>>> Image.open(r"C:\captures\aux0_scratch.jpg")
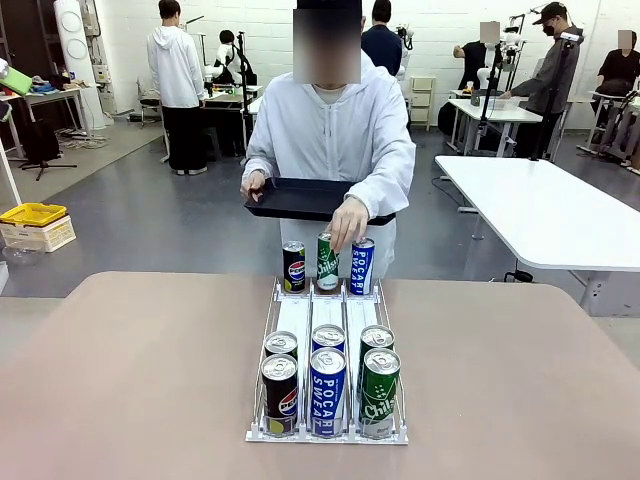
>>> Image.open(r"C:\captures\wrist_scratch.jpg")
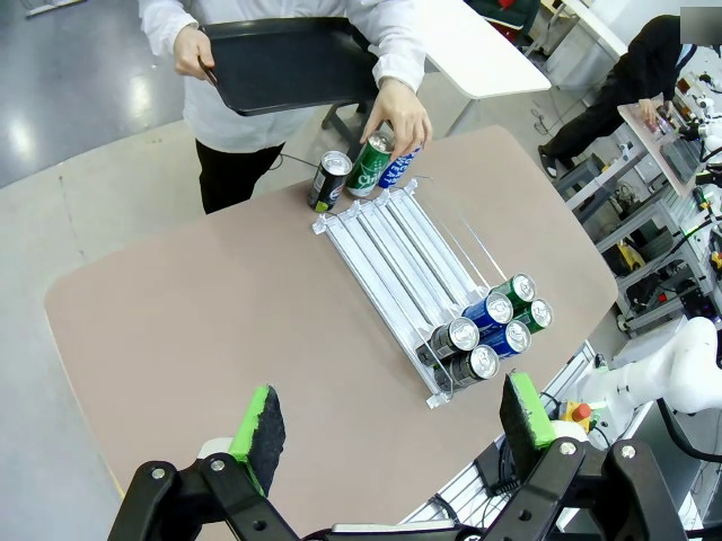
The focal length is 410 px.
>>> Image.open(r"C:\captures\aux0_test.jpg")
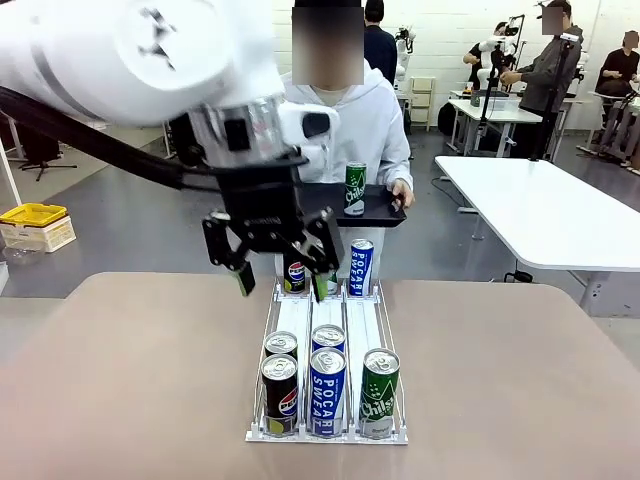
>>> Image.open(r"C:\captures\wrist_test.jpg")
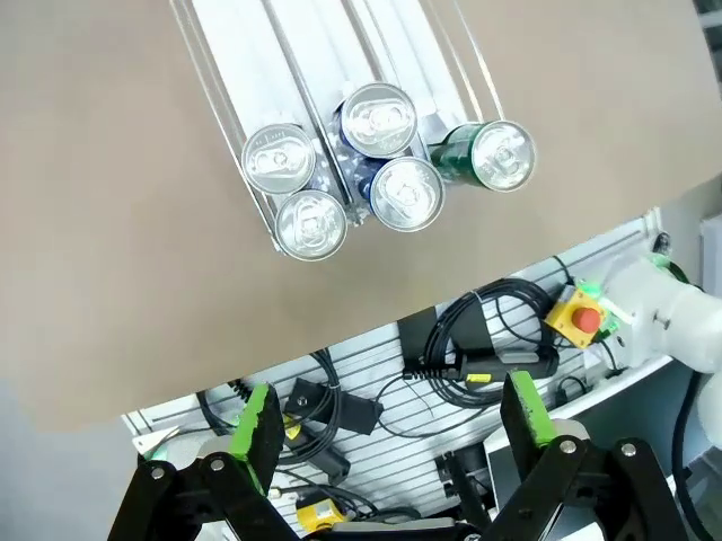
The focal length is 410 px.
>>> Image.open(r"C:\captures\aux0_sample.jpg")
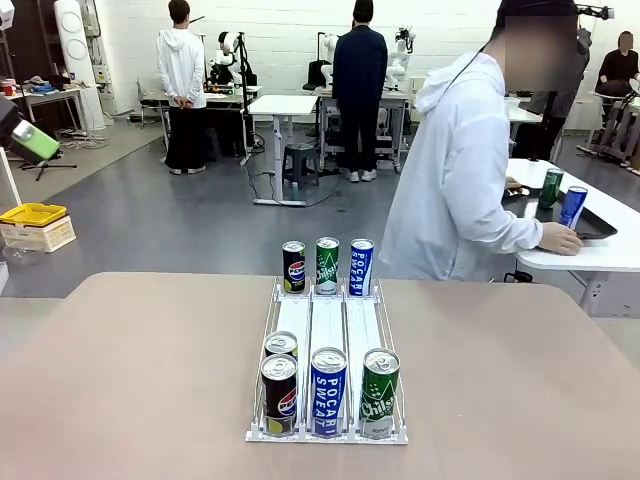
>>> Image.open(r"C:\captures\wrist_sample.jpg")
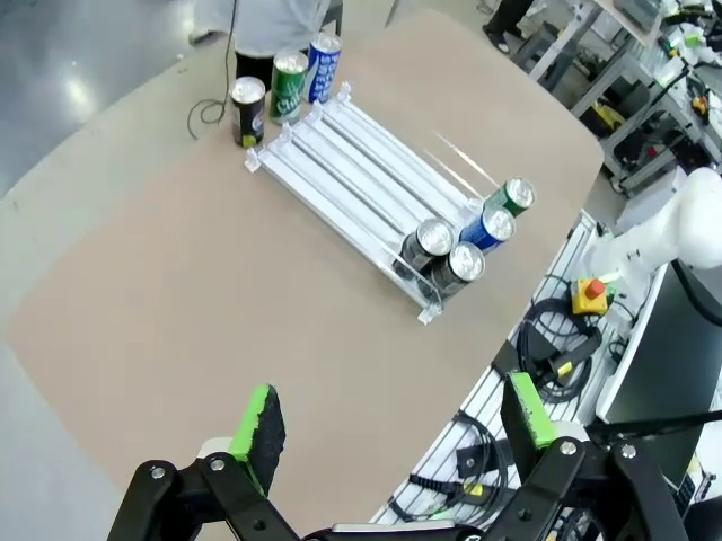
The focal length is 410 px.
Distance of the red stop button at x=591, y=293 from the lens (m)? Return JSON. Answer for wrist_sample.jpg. {"result_m": 0.793}
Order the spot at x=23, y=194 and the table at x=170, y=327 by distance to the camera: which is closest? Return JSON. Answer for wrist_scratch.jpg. {"result": "table at x=170, y=327"}
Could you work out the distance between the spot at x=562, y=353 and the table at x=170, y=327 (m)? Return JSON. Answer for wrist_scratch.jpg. {"result_m": 0.773}
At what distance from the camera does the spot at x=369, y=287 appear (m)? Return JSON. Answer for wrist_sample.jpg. {"result_m": 0.608}
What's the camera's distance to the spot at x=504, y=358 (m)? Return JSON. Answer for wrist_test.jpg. {"result_m": 0.610}
